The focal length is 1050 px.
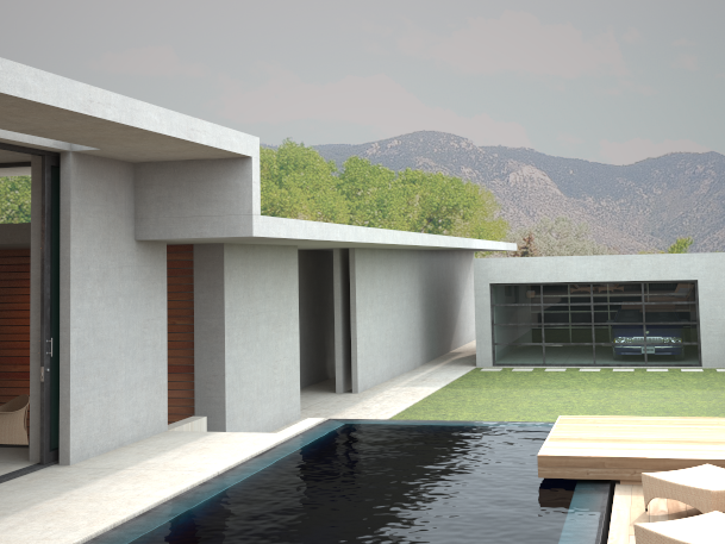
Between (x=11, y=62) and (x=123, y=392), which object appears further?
(x=123, y=392)

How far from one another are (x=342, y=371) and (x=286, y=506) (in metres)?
13.0

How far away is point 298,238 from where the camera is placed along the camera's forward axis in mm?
13671

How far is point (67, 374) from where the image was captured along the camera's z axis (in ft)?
36.5

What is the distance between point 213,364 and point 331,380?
381 inches

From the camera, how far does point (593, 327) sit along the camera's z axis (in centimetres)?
2665

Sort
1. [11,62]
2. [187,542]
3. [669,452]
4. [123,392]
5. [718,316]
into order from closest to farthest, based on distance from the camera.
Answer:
[11,62] → [187,542] → [669,452] → [123,392] → [718,316]

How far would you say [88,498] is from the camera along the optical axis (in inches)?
376

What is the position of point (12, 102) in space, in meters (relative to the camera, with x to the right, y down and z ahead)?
(-2.63, -1.27, 7.84)

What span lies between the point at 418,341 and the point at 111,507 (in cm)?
1892

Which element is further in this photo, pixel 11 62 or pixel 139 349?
pixel 139 349

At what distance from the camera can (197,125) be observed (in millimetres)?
10609

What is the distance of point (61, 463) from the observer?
11.2m

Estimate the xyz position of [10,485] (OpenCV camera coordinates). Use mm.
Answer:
(-3331, 2000, 10216)

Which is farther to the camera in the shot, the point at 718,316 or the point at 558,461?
the point at 718,316

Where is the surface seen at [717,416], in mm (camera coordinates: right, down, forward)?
(5875, 2367, 17698)

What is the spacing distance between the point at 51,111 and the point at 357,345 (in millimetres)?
14163

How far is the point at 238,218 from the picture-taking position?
12.2 metres

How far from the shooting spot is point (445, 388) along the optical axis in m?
22.6

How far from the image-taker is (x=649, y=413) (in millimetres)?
18159

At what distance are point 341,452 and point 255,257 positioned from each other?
215 inches

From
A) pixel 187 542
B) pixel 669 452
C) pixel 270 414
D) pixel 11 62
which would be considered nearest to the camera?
pixel 11 62

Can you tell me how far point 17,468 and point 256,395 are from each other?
5747 mm
